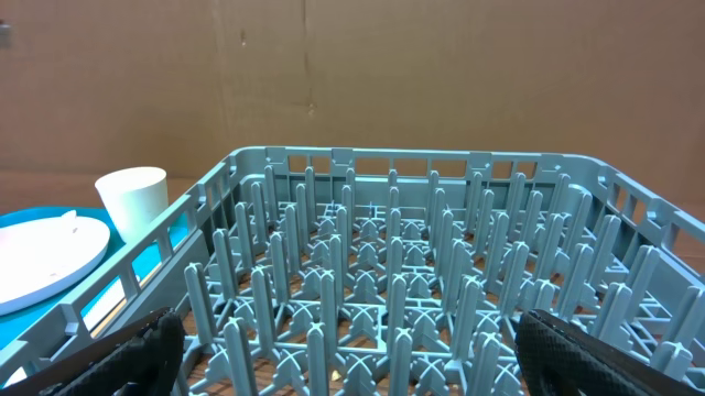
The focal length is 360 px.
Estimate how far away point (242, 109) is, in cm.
60.1
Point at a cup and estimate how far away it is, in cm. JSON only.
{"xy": [130, 188], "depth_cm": 45.1}
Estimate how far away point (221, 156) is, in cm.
64.0
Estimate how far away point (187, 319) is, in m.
0.343
